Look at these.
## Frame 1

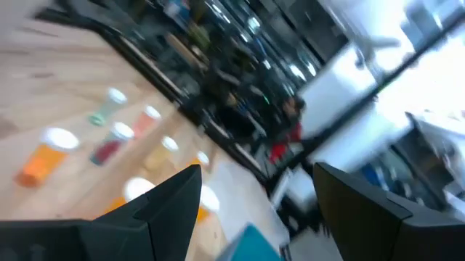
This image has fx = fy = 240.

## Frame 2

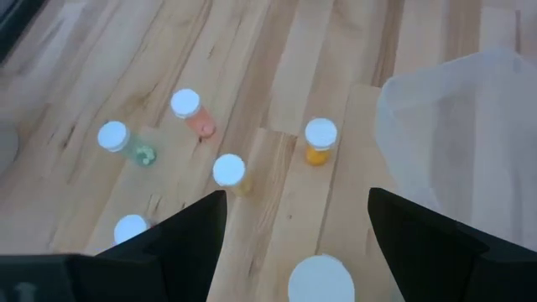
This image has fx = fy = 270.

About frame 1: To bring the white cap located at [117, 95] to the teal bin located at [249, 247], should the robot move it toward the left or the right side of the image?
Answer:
Right.
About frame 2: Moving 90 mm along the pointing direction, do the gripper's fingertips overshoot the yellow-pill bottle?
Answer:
No.
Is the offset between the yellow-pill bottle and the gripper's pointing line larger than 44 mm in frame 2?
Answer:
No.
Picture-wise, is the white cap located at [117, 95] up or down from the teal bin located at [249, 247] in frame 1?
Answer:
Up.
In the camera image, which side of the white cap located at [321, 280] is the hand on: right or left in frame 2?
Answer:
Left.
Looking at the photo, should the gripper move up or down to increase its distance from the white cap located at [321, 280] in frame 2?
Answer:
Up.
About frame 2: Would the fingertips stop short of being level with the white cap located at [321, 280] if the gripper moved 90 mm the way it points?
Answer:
No.
